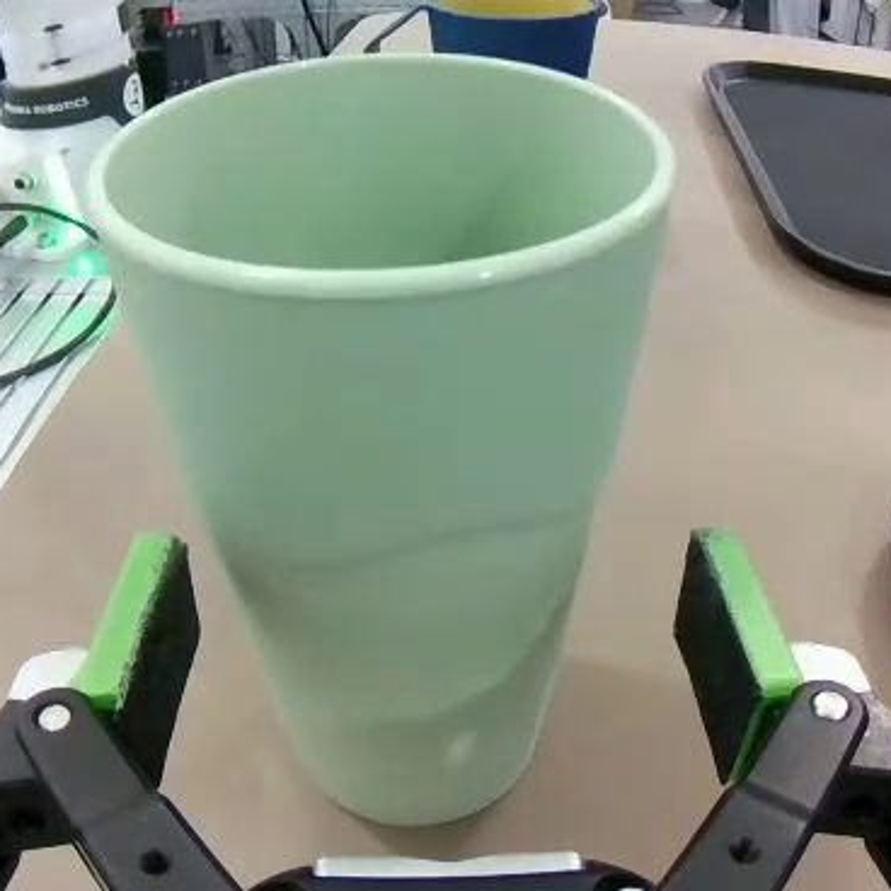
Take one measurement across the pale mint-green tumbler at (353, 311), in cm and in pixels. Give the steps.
Real size ≈ 12.7 cm
Endpoints: (273, 686), (409, 57)
Size in pixels = sqrt((409 - 273)^2 + (686 - 57)^2) = 644 px
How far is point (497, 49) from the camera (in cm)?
36.1
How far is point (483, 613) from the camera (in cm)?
13.8
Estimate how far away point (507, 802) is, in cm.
20.7
